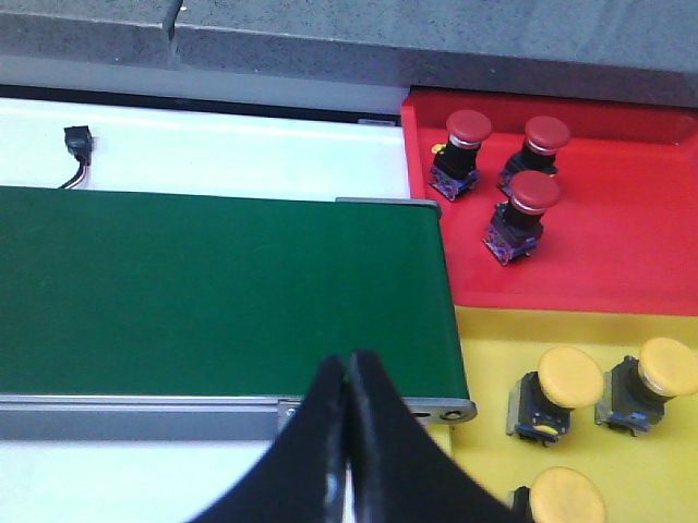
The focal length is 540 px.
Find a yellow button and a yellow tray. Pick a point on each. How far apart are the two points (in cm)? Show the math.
Yellow button: at (570, 376), depth ≈ 31.1 cm
Yellow tray: at (646, 474), depth ≈ 35.6 cm
Difference in the image plane ≈ 10.2 cm
Depth difference = 35.6 - 31.1 = 4.5 cm
Straight-line distance = √(difference in the image plane² + depth difference²) = √(10.2² + 4.5²) = 11.1 cm
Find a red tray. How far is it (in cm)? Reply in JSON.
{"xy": [616, 251], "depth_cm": 47.3}
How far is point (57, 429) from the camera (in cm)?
32.3
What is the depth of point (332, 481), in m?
0.069
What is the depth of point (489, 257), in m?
0.456
